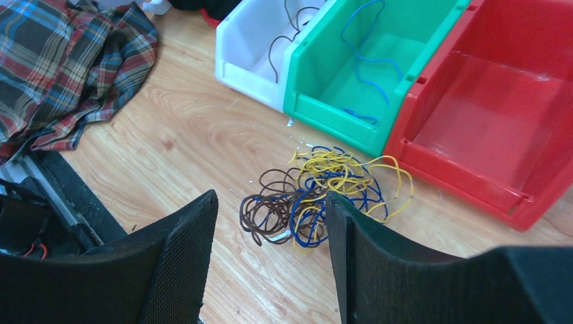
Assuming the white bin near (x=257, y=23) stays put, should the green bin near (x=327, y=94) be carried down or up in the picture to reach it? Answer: up
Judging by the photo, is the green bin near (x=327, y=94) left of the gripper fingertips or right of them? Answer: right
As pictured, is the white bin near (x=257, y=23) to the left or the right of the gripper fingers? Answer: left
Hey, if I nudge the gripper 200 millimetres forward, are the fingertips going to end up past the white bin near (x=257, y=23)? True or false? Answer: false
